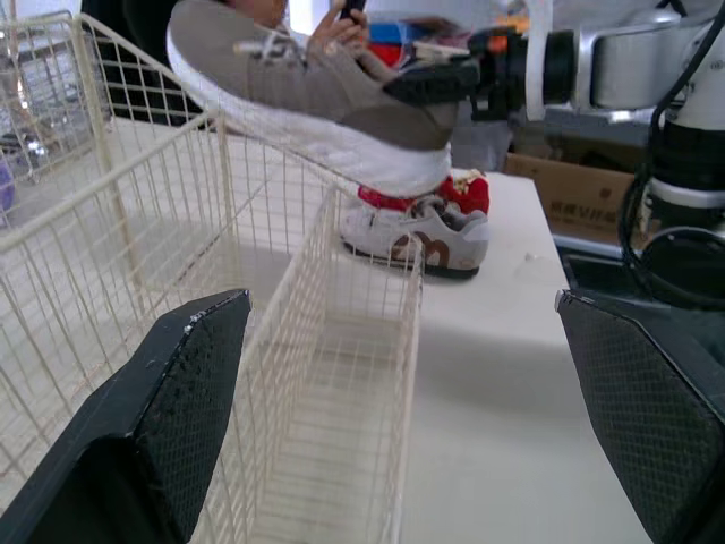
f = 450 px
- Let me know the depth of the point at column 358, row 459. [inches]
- The point at column 358, row 459 sits about 11in away.
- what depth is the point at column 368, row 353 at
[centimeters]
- Roughly 37cm.
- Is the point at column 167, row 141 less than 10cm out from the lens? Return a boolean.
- false
